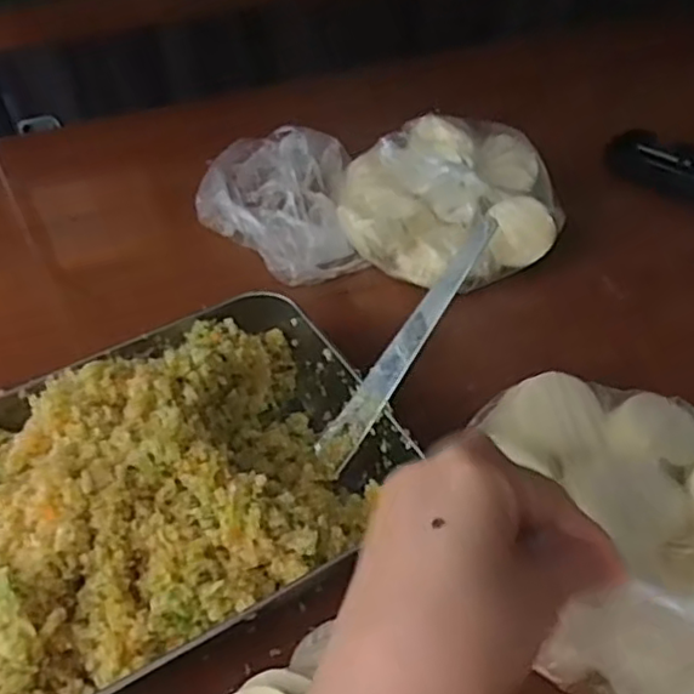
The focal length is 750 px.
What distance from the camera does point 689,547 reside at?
325 millimetres

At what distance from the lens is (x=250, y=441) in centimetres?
41.5

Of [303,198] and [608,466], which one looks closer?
[608,466]

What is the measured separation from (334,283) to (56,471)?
263mm

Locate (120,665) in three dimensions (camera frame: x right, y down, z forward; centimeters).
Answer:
(-9.7, 13.7, 32.2)

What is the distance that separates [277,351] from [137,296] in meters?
0.20

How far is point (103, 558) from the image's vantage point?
0.34 metres

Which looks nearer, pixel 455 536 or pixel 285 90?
pixel 455 536

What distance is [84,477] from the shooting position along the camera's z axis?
0.35m

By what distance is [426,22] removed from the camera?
100.3cm

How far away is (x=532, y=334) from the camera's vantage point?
1.693ft

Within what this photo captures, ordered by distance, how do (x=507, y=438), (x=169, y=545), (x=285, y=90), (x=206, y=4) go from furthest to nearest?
(x=285, y=90) > (x=206, y=4) > (x=507, y=438) > (x=169, y=545)

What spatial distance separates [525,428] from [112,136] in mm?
716

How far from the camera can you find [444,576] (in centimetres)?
23.1

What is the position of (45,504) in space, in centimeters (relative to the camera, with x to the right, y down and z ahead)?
(-13.8, 7.2, 34.1)

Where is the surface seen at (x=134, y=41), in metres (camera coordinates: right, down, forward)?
(-0.251, -0.360, 0.882)

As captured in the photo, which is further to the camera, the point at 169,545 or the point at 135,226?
the point at 135,226

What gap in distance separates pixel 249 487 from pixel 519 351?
0.23 meters

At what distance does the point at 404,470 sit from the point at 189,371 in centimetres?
17.8

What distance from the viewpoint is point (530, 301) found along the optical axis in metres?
0.53

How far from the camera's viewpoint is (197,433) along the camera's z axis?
14.67 inches

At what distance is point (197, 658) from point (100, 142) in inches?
28.13

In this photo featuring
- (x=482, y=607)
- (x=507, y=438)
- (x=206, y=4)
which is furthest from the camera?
(x=206, y=4)
